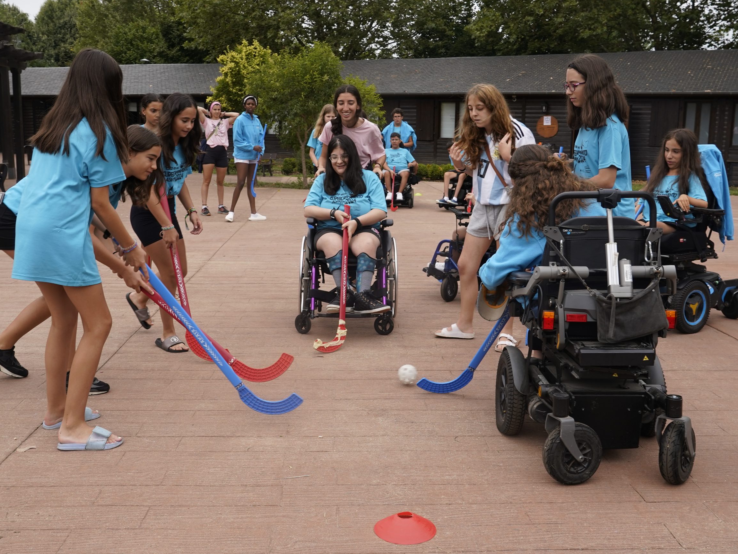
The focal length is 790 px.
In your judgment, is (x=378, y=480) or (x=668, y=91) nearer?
(x=378, y=480)

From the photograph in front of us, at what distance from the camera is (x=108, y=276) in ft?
27.6

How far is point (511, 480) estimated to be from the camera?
3476 millimetres

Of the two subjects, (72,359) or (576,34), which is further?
(576,34)

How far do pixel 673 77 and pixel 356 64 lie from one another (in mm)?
12878

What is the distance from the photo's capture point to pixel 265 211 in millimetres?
14687

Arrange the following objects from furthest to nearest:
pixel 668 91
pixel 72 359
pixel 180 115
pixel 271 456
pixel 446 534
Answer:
pixel 668 91 > pixel 180 115 > pixel 72 359 > pixel 271 456 > pixel 446 534

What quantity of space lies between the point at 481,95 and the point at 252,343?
2.40m

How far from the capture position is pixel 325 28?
4305 centimetres

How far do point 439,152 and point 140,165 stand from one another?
26.3 metres

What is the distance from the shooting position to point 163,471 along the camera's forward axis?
11.6 feet

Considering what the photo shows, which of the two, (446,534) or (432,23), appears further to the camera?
(432,23)

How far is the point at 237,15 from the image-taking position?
41.6 meters

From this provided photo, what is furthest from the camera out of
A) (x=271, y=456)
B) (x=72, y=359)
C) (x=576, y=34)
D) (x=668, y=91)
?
(x=576, y=34)

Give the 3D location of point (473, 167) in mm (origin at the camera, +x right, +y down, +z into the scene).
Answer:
(753, -782, 5634)

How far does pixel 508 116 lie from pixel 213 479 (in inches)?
126

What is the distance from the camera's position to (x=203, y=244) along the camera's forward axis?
10.6 m

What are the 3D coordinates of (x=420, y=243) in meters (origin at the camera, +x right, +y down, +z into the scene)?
(0.73, -0.47, 11.07)

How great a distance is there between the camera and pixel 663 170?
6420 mm

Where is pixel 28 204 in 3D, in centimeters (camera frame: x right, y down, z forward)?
(-155, -33, 358)

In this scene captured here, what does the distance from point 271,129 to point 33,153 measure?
17574 mm

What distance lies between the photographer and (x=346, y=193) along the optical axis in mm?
6339

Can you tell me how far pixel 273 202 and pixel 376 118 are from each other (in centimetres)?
552
